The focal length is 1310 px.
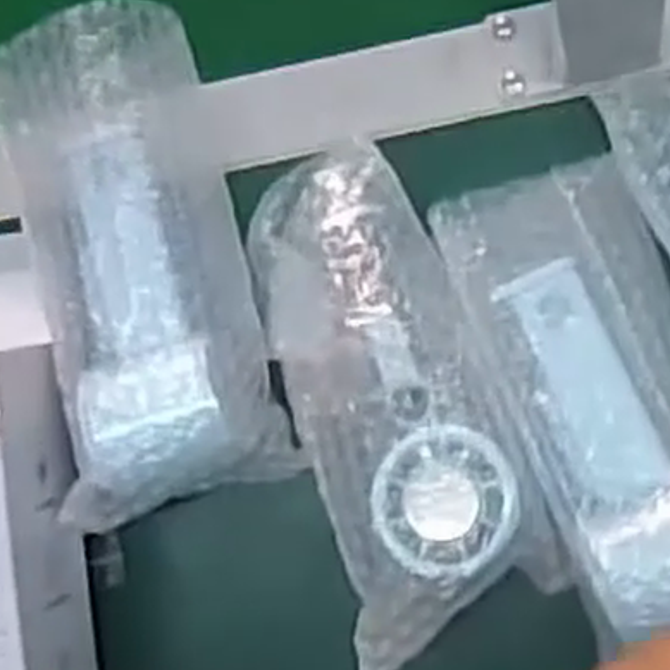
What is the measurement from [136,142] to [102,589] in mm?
199

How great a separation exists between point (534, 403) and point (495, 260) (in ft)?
0.19

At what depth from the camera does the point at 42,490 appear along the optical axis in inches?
21.64

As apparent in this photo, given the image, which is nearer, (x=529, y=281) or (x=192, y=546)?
(x=529, y=281)

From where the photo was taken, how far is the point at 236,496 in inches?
24.10

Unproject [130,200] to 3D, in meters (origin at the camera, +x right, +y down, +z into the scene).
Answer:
(-0.081, -0.054, 0.530)

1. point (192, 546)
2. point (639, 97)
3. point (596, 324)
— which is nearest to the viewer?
point (639, 97)

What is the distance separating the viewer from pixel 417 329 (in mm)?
510

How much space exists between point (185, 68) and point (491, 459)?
21.3 centimetres

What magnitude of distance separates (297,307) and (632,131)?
159 millimetres

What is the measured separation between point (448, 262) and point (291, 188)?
8.6 cm

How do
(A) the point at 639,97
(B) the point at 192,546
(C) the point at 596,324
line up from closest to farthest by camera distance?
1. (A) the point at 639,97
2. (C) the point at 596,324
3. (B) the point at 192,546

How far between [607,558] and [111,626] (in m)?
0.23

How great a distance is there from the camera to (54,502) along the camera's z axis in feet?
1.82

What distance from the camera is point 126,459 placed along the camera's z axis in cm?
53.1

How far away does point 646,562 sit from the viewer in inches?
19.07

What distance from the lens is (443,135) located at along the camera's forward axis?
0.56 meters

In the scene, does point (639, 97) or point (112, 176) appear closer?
point (639, 97)

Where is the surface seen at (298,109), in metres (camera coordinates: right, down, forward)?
(-0.015, -0.096, 0.558)

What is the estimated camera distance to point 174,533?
0.60 metres

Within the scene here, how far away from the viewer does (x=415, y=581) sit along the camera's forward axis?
1.657 feet

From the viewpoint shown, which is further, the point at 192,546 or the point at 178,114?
the point at 192,546

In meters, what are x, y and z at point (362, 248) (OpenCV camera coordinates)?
(0.011, -0.034, 0.523)
